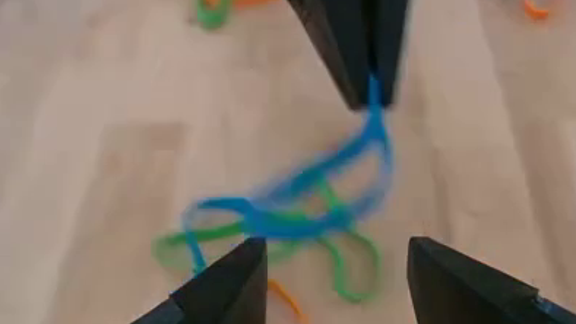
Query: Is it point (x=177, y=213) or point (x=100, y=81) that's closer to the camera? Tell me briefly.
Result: I'd say point (x=177, y=213).
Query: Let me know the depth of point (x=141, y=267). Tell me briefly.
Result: Roughly 22.7 cm from the viewpoint.
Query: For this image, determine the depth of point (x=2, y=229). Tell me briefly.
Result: Close to 24.3 cm.
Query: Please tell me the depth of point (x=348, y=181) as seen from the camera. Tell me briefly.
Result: It's about 25.1 cm away.
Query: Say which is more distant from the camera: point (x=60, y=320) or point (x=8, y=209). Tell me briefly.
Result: I think point (x=8, y=209).
